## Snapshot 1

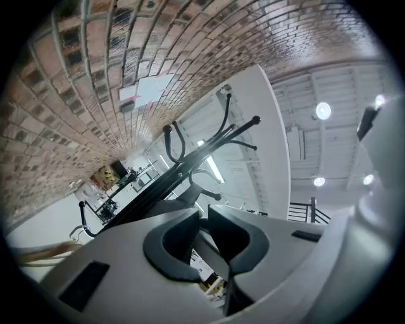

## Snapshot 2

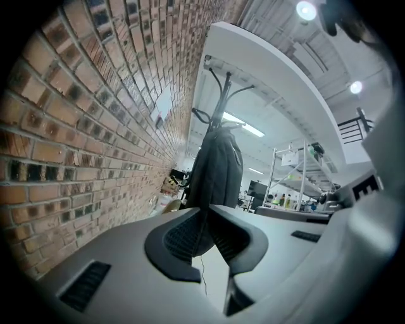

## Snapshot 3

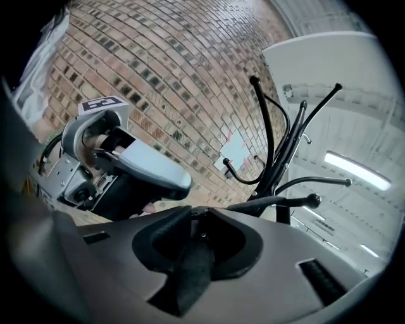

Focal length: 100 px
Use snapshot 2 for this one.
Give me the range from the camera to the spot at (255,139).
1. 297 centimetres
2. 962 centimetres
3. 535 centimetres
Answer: 1. 297 centimetres
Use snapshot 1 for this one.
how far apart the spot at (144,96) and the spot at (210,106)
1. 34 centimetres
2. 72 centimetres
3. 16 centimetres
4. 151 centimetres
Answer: 4. 151 centimetres
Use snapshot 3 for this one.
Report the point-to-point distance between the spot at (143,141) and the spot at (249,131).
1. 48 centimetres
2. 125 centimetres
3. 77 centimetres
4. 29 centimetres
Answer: 3. 77 centimetres
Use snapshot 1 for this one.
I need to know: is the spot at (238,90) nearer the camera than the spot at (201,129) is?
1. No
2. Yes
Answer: 2. Yes
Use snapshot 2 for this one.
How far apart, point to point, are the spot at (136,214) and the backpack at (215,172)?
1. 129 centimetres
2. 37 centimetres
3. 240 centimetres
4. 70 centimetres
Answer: 1. 129 centimetres
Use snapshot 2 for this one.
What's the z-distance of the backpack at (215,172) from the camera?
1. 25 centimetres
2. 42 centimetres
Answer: 1. 25 centimetres
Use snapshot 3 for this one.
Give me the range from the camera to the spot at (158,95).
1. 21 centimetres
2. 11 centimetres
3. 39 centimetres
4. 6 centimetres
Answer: 3. 39 centimetres
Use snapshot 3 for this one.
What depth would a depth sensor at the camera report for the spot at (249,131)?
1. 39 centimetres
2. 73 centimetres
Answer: 2. 73 centimetres
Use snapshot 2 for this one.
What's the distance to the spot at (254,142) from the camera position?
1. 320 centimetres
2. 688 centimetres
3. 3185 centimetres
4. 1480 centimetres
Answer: 1. 320 centimetres
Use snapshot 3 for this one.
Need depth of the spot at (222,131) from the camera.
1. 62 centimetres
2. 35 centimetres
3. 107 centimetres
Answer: 1. 62 centimetres
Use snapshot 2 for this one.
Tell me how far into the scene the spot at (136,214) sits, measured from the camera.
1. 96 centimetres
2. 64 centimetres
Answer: 1. 96 centimetres
